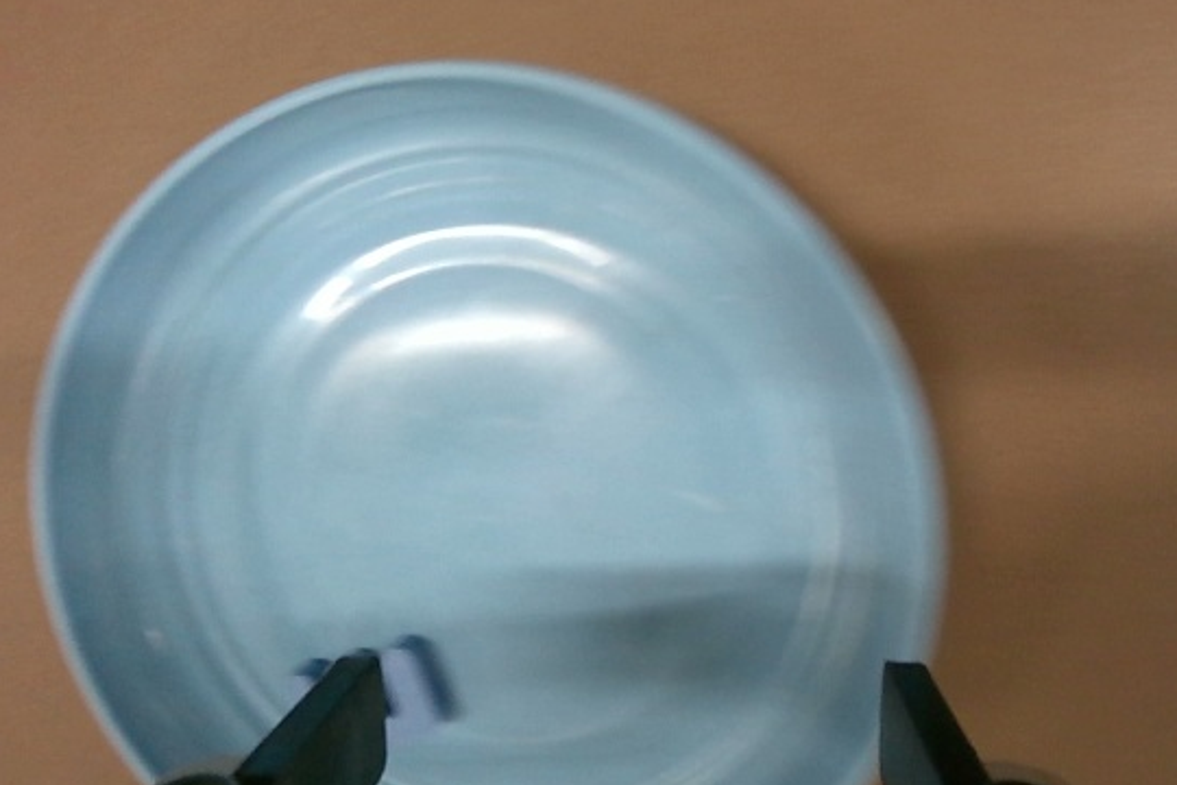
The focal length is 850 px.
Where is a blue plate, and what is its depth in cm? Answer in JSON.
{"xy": [467, 373], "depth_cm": 19.7}
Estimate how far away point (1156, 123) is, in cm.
17.7
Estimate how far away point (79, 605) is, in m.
0.194
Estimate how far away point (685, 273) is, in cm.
18.6
